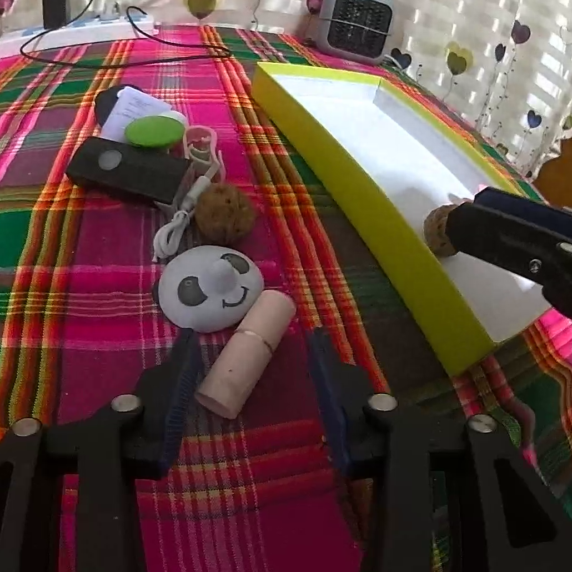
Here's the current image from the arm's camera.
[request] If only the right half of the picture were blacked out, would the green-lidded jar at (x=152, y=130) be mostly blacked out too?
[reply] no
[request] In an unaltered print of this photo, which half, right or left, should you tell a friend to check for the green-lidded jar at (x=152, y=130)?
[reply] left
